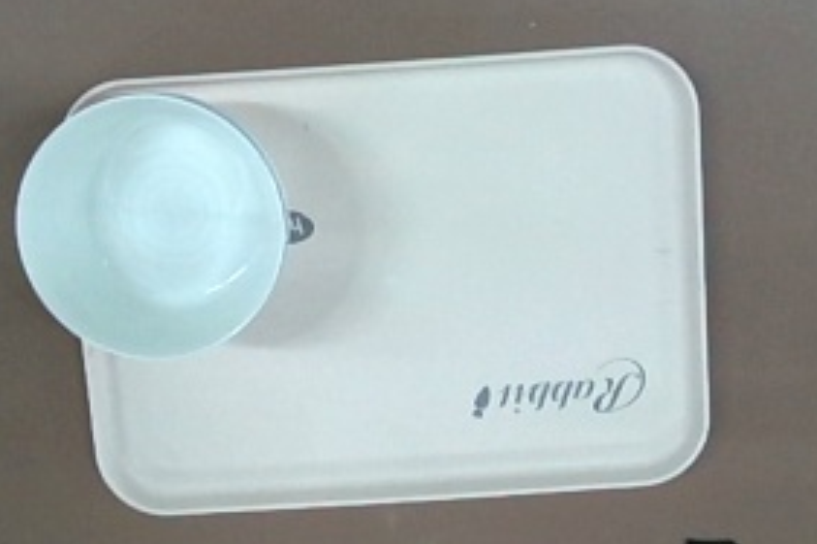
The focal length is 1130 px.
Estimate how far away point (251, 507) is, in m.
0.58
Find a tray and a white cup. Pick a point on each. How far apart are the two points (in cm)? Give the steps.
Tray: at (475, 277), depth ≈ 55.8 cm
White cup: at (158, 219), depth ≈ 54.3 cm
Gap in the image plane ≈ 15.6 cm
Depth gap = 55.8 - 54.3 = 1.5 cm
Straight-line distance = √(gap in the image plane² + depth gap²) = √(15.6² + 1.5²) = 15.7 cm
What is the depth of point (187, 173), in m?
0.54
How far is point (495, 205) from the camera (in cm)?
55.3
